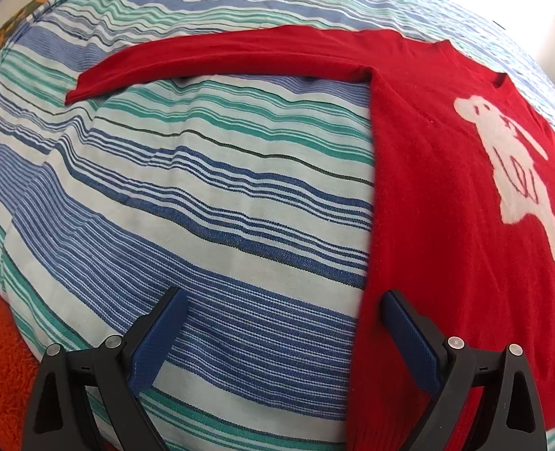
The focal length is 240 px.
Q1. Could you check if pixel 226,315 is closer to the camera than 20 centimetres?
A1. Yes.

Q2. Tell me the distance from the viewpoint to pixel 155,390. Don't use digits.
A2. Nine centimetres.

Q3. camera to pixel 166,302 distance pls
Don't use digits.
A3. Nine centimetres.

Q4. Is the gap between the camera and pixel 100,219 smaller than 7 centimetres?
A4. No.

Q5. Given pixel 237,30 and pixel 265,272, return the one closer to the camera.
A5. Pixel 265,272.

